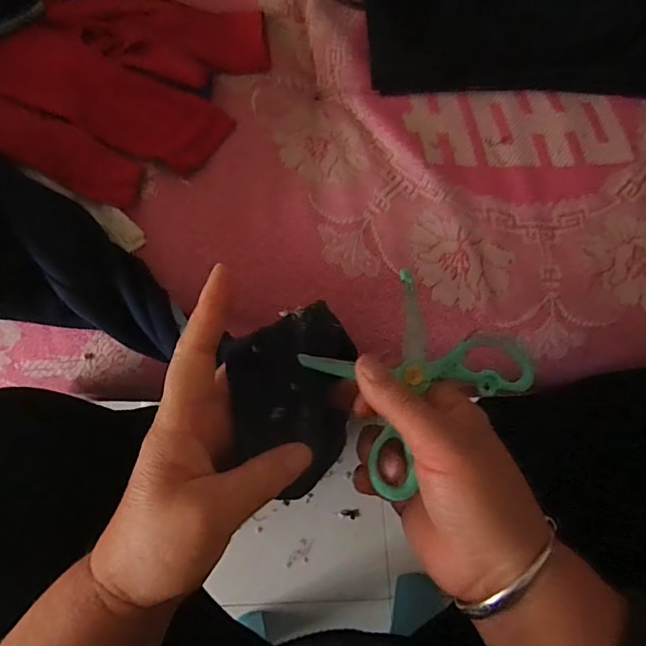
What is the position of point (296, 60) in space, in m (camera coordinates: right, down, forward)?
(-0.029, -0.289, 0.541)

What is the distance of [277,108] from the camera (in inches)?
20.27

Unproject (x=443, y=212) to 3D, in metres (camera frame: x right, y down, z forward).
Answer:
(0.115, -0.105, 0.467)

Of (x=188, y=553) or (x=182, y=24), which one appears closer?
(x=188, y=553)

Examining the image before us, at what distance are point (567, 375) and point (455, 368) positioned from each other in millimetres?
261

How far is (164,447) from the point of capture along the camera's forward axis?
0.228 m

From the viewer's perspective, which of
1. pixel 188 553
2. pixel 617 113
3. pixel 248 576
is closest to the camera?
pixel 188 553

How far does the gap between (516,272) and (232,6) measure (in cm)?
42.7

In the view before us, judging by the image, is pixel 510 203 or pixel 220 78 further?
pixel 220 78

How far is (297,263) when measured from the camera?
465 millimetres

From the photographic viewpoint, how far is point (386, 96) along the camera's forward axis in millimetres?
512

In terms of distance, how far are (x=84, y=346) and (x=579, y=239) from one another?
47.2 centimetres

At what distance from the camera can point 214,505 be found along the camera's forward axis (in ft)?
0.712

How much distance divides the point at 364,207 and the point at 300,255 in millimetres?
79

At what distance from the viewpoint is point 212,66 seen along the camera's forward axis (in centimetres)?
51.3

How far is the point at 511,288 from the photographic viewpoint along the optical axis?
453mm

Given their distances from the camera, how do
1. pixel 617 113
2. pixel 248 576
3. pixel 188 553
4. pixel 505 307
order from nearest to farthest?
1. pixel 188 553
2. pixel 505 307
3. pixel 617 113
4. pixel 248 576

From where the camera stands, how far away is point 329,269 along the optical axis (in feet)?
1.525

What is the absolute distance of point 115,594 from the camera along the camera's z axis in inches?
8.73

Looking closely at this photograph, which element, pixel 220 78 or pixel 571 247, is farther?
pixel 220 78

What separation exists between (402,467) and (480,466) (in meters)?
0.043

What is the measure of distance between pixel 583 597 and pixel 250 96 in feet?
1.658

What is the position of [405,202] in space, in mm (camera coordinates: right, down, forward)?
(80, -117, 475)
